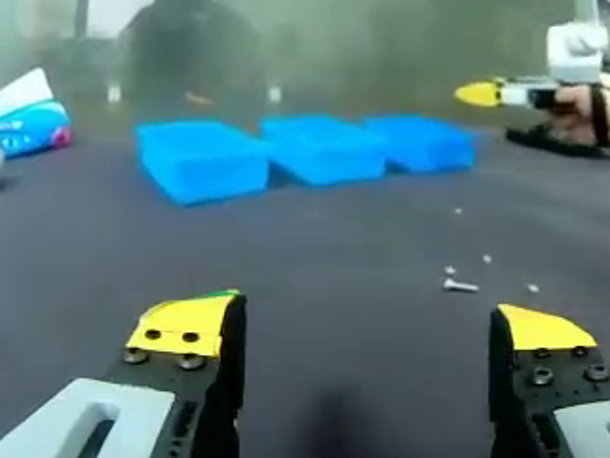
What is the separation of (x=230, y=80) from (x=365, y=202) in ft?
1.19

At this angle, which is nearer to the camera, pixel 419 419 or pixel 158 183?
pixel 419 419

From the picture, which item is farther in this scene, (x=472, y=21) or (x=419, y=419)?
(x=472, y=21)

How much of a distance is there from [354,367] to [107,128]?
0.59 meters

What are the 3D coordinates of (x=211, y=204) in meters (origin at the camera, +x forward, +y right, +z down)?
(0.449, -0.105, -0.025)

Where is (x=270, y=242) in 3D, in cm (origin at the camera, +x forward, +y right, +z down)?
(36.7, -3.1, 1.2)

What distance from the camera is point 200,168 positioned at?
408 mm

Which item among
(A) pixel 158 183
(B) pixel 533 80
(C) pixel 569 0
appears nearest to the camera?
(B) pixel 533 80

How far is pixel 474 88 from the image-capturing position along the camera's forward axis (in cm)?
44.6

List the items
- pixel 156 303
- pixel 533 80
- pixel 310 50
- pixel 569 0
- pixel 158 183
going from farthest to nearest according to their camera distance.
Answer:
pixel 569 0
pixel 310 50
pixel 158 183
pixel 533 80
pixel 156 303

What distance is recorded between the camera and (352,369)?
8.67 inches

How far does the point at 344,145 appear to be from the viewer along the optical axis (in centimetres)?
48.4

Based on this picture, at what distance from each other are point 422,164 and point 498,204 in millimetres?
149

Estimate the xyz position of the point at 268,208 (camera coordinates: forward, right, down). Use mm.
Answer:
(445, -40, -22)

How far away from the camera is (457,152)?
0.55 metres

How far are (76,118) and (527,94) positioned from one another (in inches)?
26.79

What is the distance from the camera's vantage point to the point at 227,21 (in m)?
0.61

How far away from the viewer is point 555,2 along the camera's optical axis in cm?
87.8

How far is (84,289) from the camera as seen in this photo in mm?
275

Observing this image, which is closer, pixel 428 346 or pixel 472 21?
pixel 428 346

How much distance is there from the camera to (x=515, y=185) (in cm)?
51.6

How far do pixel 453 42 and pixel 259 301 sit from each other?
0.79 m

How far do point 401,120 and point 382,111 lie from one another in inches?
5.05
